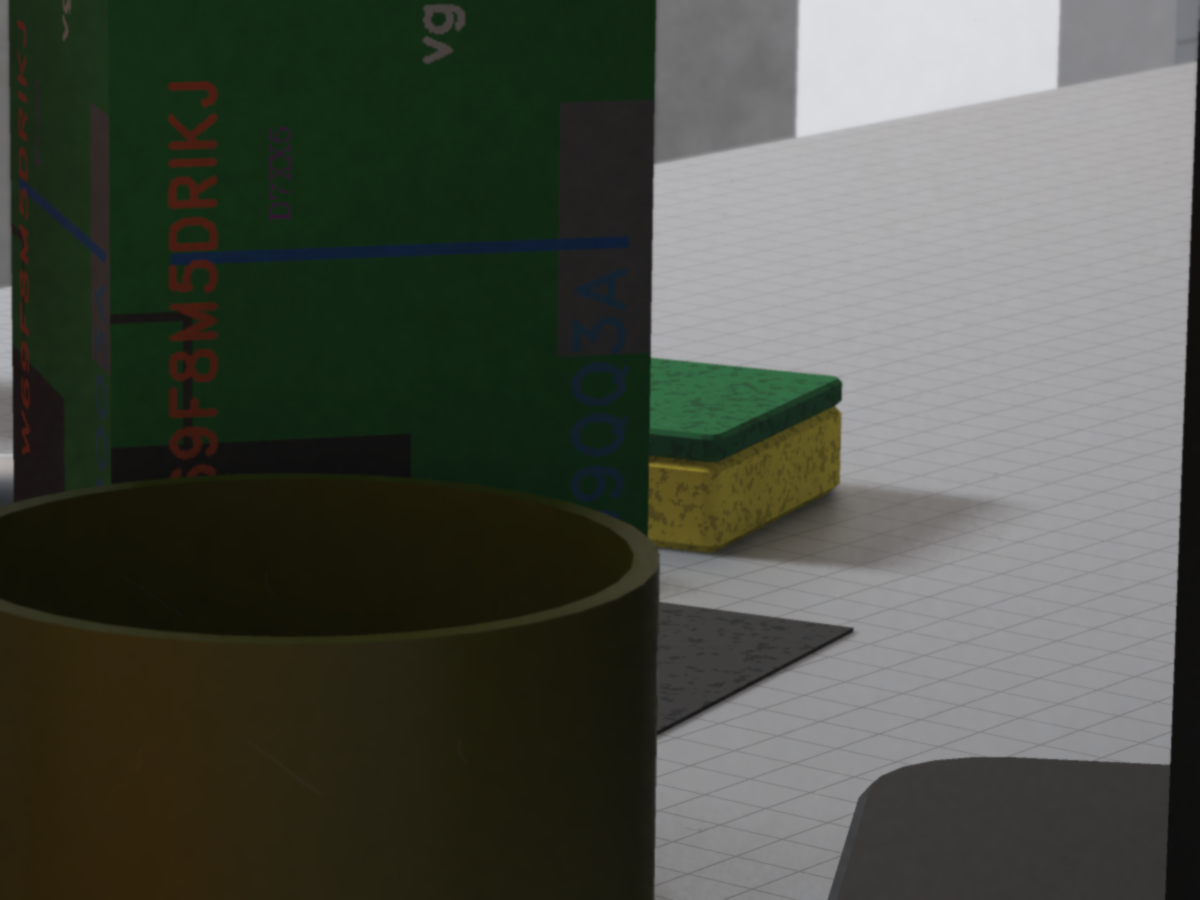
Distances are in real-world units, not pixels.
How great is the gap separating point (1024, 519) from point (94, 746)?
589 millimetres

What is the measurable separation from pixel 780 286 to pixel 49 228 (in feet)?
2.44

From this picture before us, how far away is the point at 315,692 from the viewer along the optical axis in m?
0.56

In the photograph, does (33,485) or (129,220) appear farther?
(33,485)

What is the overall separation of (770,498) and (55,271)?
463 mm

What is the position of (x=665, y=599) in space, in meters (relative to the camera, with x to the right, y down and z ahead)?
(0.013, 0.031, 1.055)

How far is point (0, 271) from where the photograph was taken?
4.30 m

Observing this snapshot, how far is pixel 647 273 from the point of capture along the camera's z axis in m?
0.65

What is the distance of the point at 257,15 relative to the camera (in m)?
0.63

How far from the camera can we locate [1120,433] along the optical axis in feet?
4.01

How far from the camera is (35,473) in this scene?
2.261 feet

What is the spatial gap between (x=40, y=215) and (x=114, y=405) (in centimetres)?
4.9

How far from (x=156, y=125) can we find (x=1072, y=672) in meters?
0.41

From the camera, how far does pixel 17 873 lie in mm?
571

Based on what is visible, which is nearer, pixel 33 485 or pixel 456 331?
pixel 456 331

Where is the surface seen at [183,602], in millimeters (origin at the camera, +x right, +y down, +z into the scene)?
(-51, 19, 634)

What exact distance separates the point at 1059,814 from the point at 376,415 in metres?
0.26

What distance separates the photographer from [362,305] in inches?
25.32

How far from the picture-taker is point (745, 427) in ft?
3.61

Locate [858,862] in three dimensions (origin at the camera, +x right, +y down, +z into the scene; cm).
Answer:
(4.2, 6.7, 84.1)
